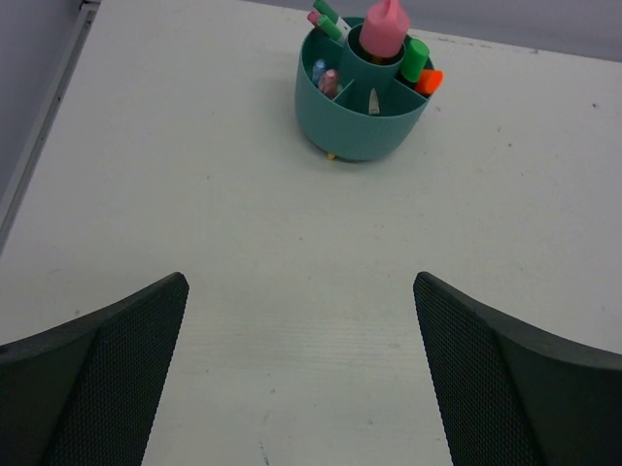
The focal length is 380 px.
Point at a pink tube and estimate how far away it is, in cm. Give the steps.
Pixel: (384, 27)
Edge pixels: (365, 21), (405, 35)
Size in the image = sqrt((405 - 365)**2 + (35 - 21)**2) = 42 px
True size ~ 4.0 cm
Distance = focal length * true size / size in the image = 380 * 4.0 / 42 = 36.2 cm
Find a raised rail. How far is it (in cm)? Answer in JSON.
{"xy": [49, 107], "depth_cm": 43.5}
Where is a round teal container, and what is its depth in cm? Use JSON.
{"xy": [360, 121], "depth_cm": 38.0}
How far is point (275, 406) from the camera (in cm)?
33.7
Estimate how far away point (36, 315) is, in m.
0.337
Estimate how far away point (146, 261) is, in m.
0.372
